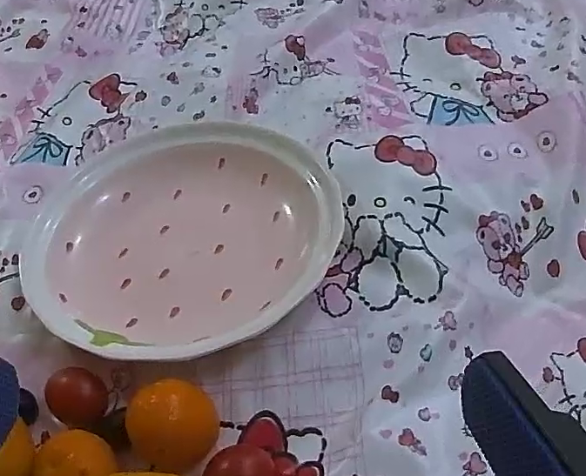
**Judging by depth only, is the surface at x=1, y=166 nearer to the viewer than the surface at x=243, y=470? Answer in JSON.**
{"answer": false}

**Tell me how far it is between the surface at x=181, y=164 and the surface at x=408, y=110. I need it in millimeters. Answer in JSON.**
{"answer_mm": 172}

**Looking at this photo, what's the depth of the surface at x=554, y=30, in millimeters? Answer in JSON.**
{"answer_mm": 416}

**From the camera's point of view, is the surface at x=181, y=164 or the surface at x=554, y=200 farther away? Answer in JSON.**
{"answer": "surface at x=181, y=164"}

**What distance is the surface at x=408, y=110 from the camera at, in millimeters? Answer in JSON.**
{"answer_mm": 385}

**The surface at x=422, y=97 is how far from the camera, in millimeters? Answer in JSON.**
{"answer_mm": 395}

